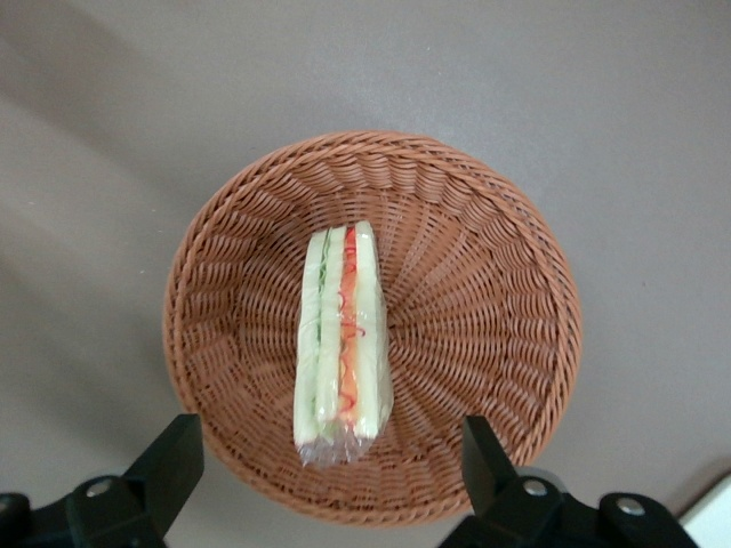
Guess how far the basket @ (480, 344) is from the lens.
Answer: 34.5 cm.
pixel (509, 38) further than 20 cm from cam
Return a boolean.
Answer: True
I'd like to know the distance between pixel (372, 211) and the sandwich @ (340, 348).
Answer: 11.6 cm.
